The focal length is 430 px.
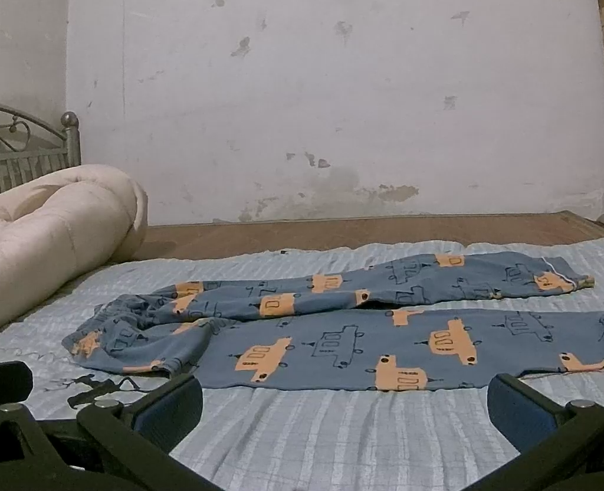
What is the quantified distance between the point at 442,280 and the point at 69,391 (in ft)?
1.478

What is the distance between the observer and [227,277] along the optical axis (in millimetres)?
733

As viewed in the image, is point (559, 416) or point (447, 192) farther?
point (447, 192)

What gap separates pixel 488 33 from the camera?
1361 millimetres

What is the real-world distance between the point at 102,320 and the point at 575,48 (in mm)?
1664

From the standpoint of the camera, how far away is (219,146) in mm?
1735

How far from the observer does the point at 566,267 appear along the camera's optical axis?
0.553 m

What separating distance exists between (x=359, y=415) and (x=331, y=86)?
4.805 ft

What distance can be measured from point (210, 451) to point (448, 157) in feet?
4.742

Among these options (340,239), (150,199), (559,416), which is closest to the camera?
(559,416)

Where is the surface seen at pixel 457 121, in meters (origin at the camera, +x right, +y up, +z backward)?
(0.545, 0.449, -1.462)

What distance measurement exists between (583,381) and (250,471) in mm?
247

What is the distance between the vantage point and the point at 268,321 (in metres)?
0.502

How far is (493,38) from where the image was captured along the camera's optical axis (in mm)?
1358

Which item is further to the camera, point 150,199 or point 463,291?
point 150,199

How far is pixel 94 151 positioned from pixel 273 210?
37.97 inches

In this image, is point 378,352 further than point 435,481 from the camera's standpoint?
Yes

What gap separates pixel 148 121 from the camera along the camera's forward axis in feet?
5.914

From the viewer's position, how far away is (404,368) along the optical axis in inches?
14.14

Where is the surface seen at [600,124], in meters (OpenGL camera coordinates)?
(1.072, 0.463, -1.296)

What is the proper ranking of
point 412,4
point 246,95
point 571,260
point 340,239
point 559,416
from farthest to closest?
point 246,95 → point 412,4 → point 340,239 → point 571,260 → point 559,416

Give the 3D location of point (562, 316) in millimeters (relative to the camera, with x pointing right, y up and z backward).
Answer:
(270, -72, -397)

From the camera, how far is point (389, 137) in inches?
60.79
